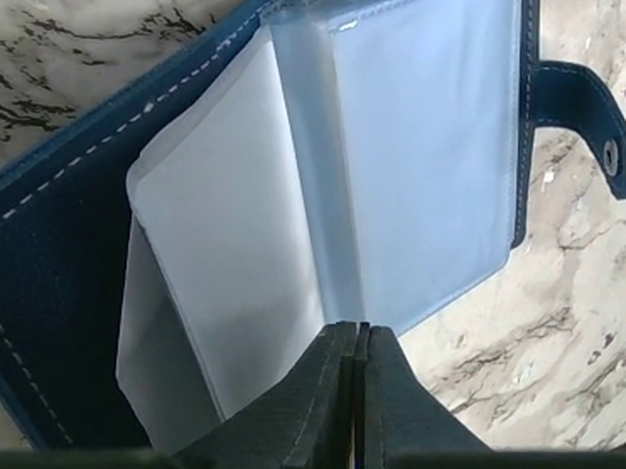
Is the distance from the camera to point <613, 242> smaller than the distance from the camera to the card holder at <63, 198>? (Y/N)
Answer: N.
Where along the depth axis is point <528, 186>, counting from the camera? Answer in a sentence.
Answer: Point <528, 186> sits about 0.212 m away.
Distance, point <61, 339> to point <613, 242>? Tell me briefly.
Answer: Somewhere around 0.220 m.
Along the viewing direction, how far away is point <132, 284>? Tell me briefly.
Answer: 0.128 m.
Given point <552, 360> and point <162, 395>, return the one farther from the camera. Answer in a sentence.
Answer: My answer is point <552, 360>.
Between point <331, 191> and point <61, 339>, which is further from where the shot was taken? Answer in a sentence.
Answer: That would be point <331, 191>.
